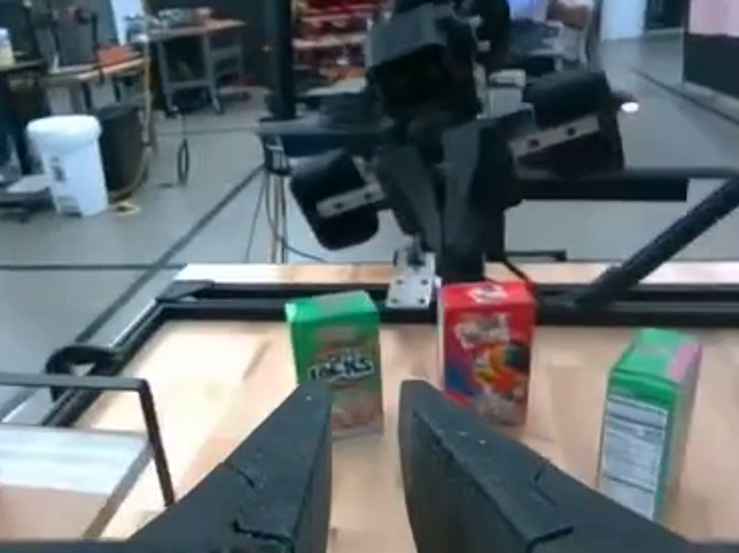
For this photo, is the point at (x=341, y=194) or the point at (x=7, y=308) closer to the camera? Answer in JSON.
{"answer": "point at (x=341, y=194)"}
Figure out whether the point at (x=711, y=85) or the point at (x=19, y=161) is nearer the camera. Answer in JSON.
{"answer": "point at (x=19, y=161)"}
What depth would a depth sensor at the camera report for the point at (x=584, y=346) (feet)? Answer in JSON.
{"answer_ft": 2.3}
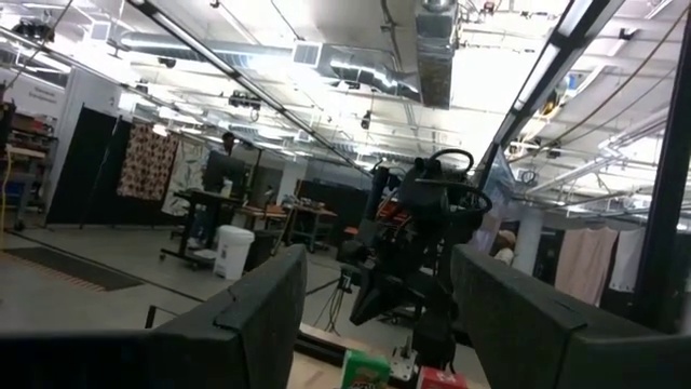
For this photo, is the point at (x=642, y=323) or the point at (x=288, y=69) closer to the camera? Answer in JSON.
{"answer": "point at (x=642, y=323)"}
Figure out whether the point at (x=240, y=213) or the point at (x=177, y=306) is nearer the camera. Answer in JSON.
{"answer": "point at (x=177, y=306)"}
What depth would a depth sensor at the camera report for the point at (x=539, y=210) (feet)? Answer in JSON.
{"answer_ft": 16.5}
